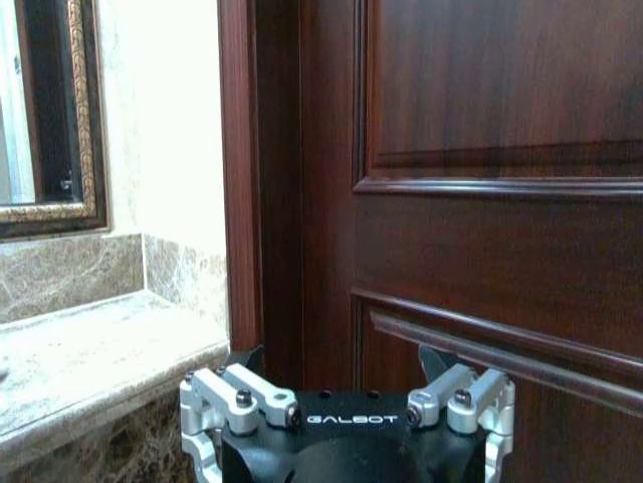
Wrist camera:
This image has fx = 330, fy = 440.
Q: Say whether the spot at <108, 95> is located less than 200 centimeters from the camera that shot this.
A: Yes
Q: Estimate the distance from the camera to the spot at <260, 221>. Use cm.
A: Roughly 56.3 centimeters
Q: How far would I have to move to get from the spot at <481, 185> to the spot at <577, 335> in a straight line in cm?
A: Roughly 16.7 centimeters
